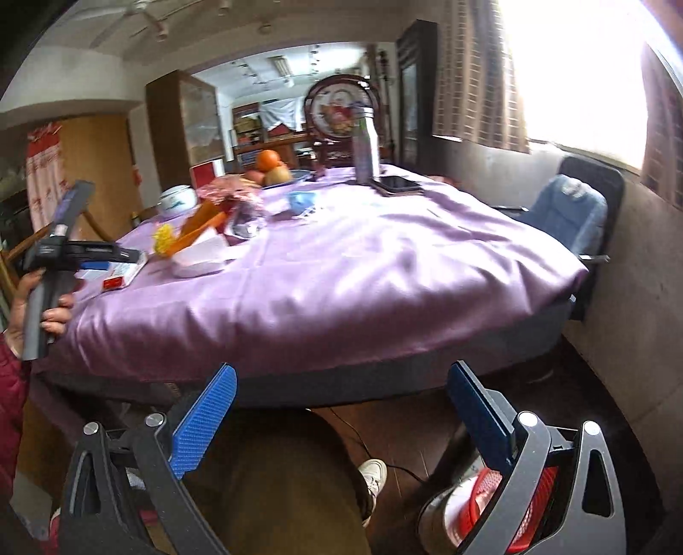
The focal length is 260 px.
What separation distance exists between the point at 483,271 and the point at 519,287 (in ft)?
0.134

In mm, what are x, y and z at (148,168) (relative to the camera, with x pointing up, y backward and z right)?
(1329, -2052, -2133)

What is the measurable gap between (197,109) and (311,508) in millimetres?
3580

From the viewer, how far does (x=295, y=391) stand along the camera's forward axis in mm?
237

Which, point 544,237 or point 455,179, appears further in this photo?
point 455,179

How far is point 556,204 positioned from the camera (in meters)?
0.755

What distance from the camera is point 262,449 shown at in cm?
22.3

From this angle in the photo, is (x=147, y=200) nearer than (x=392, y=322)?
No

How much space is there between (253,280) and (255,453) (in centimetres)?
17.5

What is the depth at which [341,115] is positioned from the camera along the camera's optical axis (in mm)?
725

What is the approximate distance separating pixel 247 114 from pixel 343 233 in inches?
203.13

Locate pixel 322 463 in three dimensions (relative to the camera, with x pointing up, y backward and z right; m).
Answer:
(-0.171, -0.221, -0.021)

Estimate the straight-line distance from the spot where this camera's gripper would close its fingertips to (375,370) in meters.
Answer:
0.113

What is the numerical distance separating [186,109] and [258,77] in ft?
6.394

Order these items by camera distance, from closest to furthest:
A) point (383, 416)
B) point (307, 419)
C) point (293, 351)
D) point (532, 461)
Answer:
point (532, 461), point (293, 351), point (307, 419), point (383, 416)

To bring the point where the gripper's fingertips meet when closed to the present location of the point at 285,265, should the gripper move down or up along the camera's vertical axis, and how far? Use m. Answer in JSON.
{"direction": "up", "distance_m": 0.061}

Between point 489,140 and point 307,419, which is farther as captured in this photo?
point 489,140

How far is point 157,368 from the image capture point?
0.659 feet

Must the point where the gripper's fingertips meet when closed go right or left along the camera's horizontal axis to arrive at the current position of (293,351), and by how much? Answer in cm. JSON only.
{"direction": "left", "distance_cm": 4.1}

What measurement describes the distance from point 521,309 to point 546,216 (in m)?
0.987

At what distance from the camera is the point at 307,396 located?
0.244 metres

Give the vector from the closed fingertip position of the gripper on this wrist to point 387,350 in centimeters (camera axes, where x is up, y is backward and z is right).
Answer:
(-1.3, -8.4, 3.4)

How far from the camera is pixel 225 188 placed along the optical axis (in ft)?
1.087

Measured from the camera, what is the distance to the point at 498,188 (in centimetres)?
128.9

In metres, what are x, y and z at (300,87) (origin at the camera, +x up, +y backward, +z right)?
(3.708, -3.713, -0.805)

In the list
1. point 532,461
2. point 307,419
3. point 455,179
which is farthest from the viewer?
point 455,179

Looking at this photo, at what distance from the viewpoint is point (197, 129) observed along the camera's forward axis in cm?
228.7
